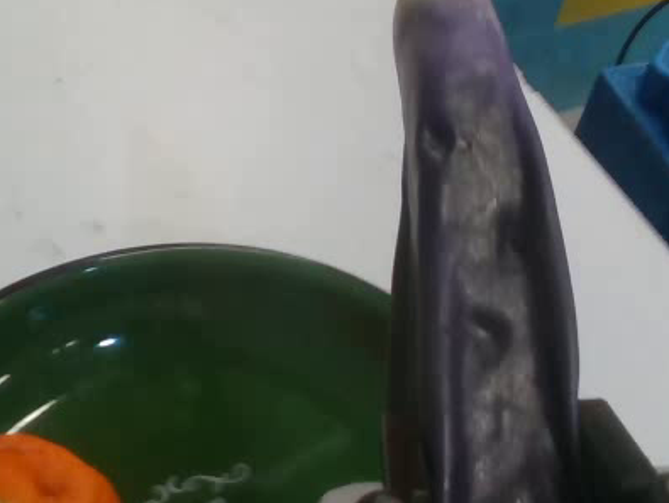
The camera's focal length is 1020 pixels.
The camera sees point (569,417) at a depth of 16.9 cm.
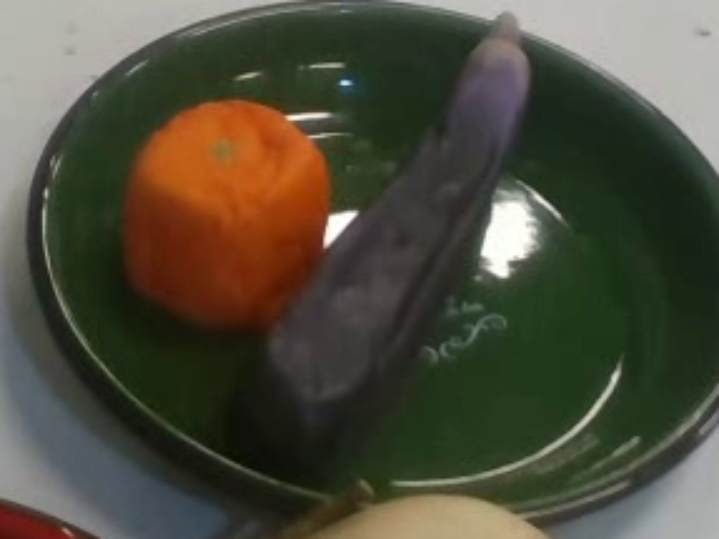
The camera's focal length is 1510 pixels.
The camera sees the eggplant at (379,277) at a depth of 43.9 cm.
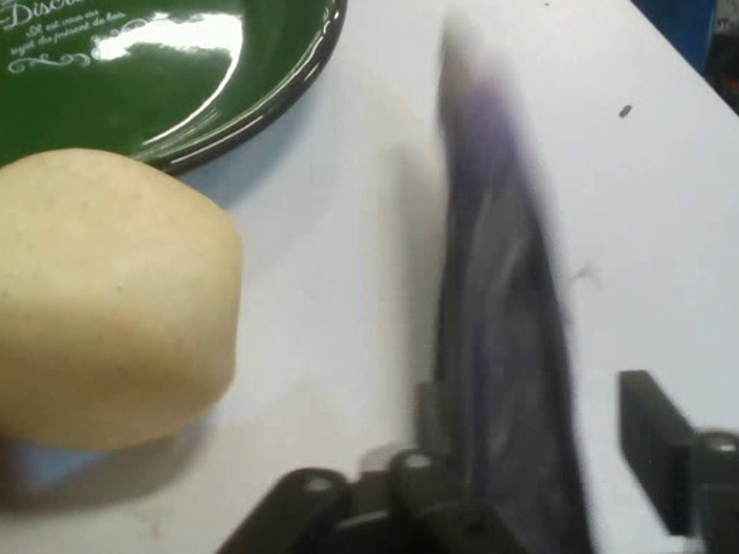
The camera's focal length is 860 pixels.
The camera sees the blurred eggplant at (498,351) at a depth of 25.5 cm.
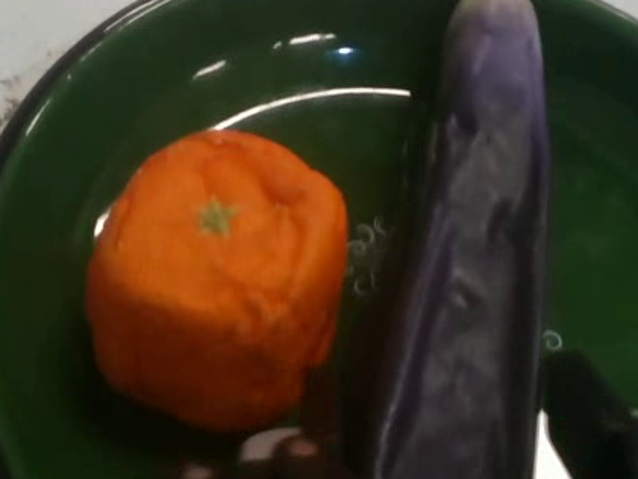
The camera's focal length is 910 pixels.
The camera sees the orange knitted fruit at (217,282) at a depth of 18.8 cm.
